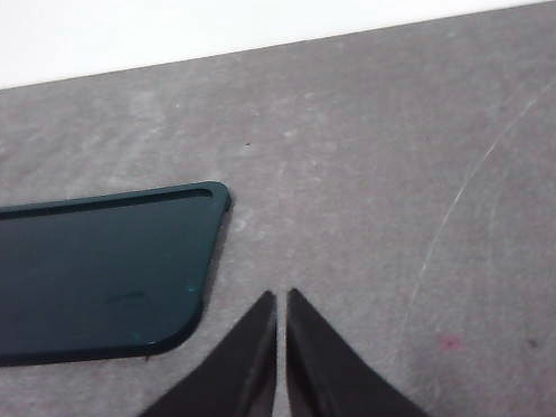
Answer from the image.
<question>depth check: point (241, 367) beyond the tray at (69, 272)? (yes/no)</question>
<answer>No.</answer>
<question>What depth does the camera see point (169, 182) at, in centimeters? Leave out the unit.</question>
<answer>43.6</answer>
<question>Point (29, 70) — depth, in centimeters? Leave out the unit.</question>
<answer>75.1</answer>
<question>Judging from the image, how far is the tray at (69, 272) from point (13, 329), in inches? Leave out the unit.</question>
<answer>2.1</answer>
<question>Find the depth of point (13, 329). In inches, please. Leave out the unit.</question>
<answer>12.4</answer>
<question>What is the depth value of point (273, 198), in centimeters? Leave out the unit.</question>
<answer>38.5</answer>
